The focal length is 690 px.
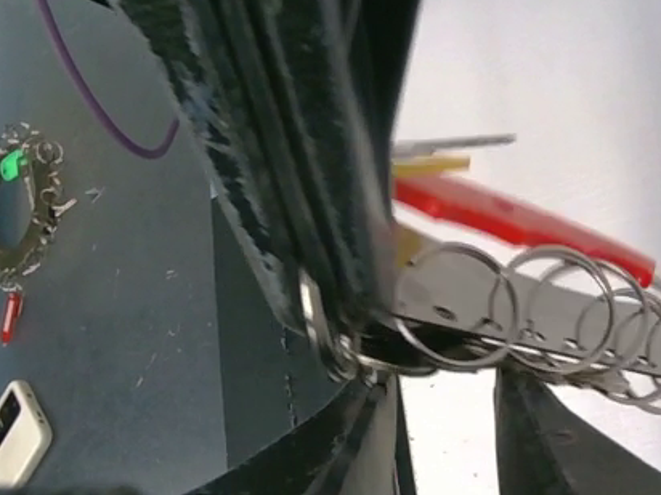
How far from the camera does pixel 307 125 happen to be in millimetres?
87

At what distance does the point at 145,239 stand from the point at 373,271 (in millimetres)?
540

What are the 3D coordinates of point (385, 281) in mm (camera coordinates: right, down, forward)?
(8, 5, 100)

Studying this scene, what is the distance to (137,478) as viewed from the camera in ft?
1.862

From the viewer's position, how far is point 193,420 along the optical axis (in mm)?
536

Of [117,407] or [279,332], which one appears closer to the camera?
[279,332]

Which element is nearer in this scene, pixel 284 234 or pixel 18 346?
pixel 284 234

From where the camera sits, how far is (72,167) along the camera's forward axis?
70.6cm

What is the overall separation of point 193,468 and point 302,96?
1.599 ft

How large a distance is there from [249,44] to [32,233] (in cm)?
70.0

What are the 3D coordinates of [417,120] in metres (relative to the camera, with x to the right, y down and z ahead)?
(0.057, -0.082, 0.449)

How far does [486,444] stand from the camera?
373 millimetres

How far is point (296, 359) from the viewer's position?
477 mm

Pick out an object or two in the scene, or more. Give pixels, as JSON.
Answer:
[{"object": "red band", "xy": [507, 217]}]

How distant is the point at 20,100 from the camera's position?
799 mm

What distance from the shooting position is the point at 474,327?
0.387 ft
